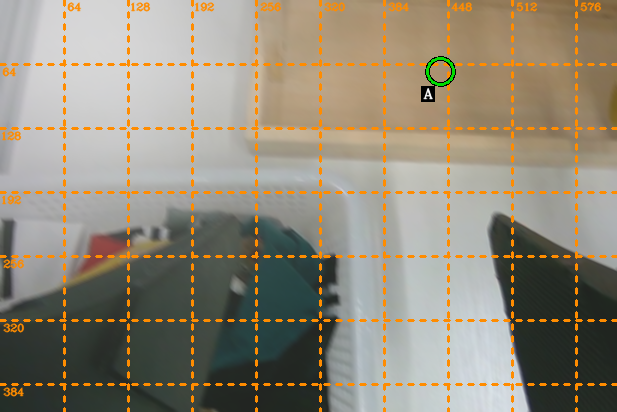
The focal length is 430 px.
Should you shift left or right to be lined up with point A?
right
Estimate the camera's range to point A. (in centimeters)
54
